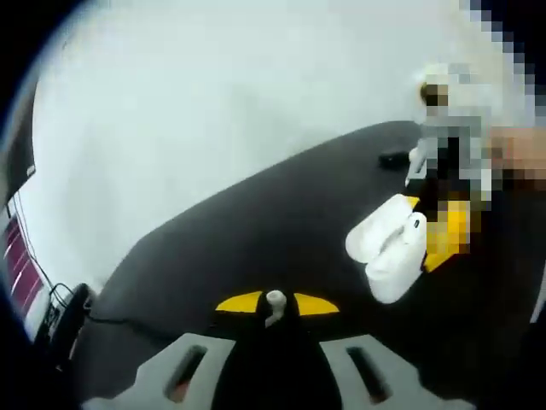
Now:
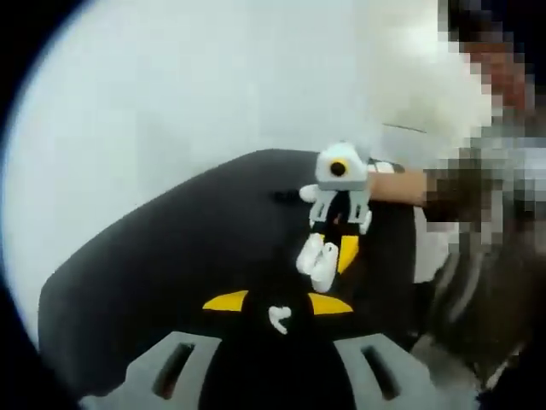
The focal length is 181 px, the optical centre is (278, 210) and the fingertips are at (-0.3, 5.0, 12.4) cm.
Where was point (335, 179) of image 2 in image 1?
[433, 116]
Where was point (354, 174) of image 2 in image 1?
[455, 106]
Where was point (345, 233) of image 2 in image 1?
[448, 199]
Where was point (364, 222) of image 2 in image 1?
[482, 183]
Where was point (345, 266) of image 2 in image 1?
[441, 259]
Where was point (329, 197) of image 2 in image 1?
[431, 147]
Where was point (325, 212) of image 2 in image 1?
[425, 167]
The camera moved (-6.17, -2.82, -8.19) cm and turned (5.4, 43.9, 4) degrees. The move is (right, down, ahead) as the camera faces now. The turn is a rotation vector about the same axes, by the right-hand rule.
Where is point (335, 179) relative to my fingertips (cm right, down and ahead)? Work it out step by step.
In image 1: (433, 116)
Lens distortion: too large to triangulate
Depth by eye ≈ 25.4 cm
Right of the camera ≈ 8.4 cm
Down from the camera ≈ -4.5 cm
From the fingertips = (right, down, depth) − fingertips = (8.4, -4.5, 25.4) − (-0.3, 5.0, 12.4) = (8.7, -9.5, 13.0) cm
Between the fingers? no
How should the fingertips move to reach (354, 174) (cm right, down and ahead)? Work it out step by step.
In image 1: (455, 106)
Lens distortion: too large to triangulate
Depth by eye ≈ 23.8 cm
Right of the camera ≈ 10.8 cm
Down from the camera ≈ -5.1 cm
From the fingertips = (right, down, depth) − fingertips = (10.8, -5.1, 23.8) − (-0.3, 5.0, 12.4) = (11.1, -10.1, 11.4) cm
Between the fingers? no
